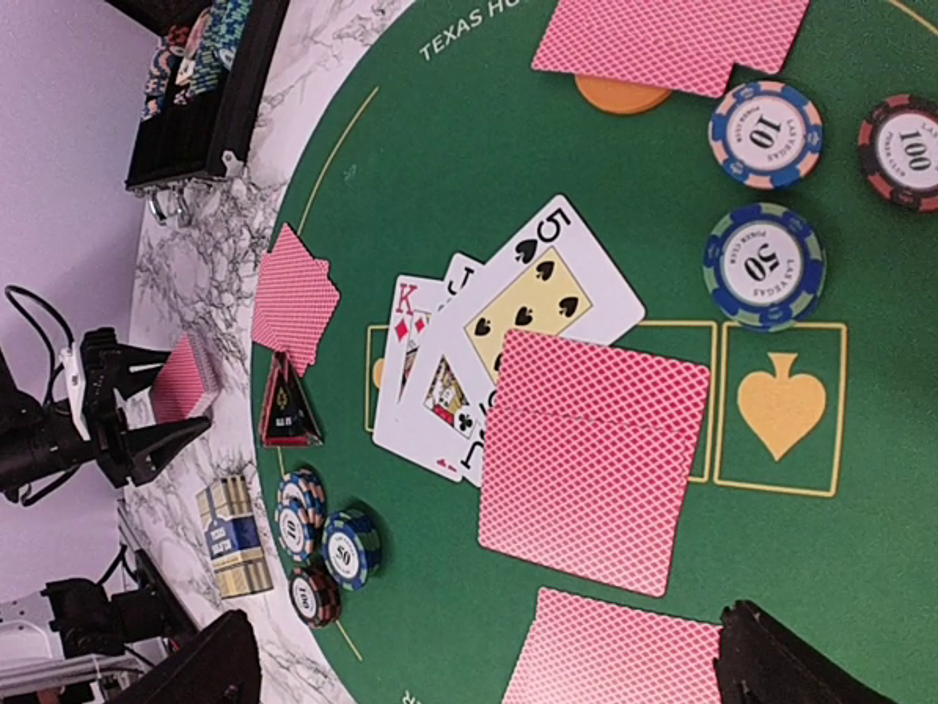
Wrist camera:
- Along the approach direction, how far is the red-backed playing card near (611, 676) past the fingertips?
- 5.7 cm.
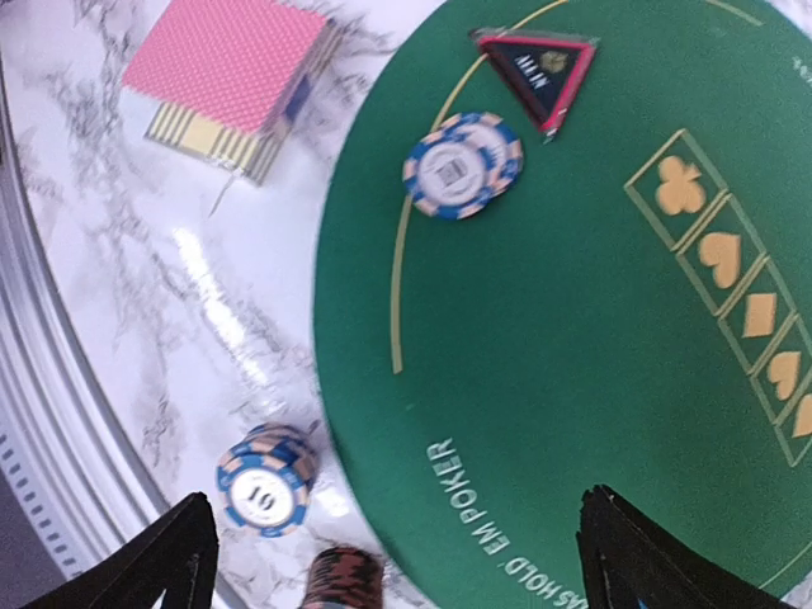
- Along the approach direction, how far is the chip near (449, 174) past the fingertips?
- 12.5 cm.
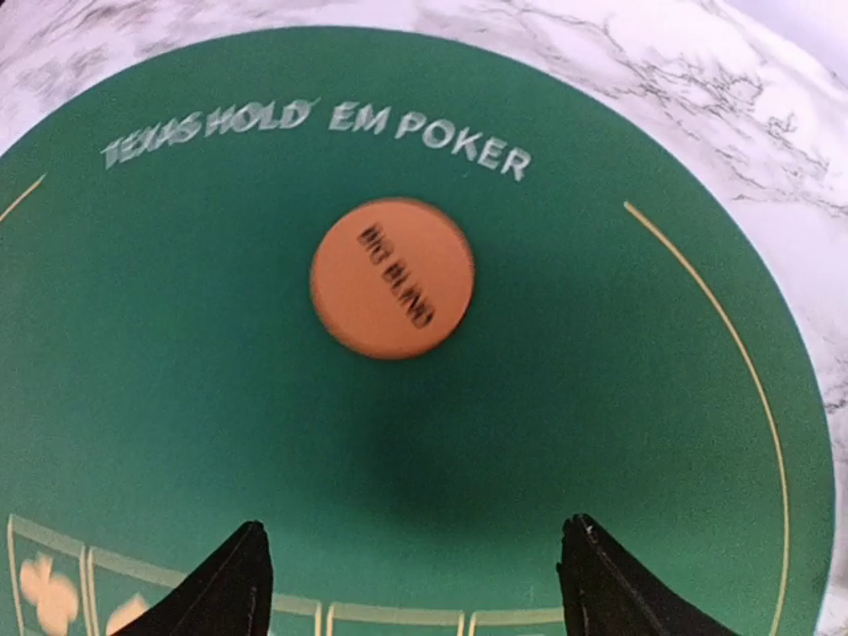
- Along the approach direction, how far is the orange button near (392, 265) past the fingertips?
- 7.1 cm.
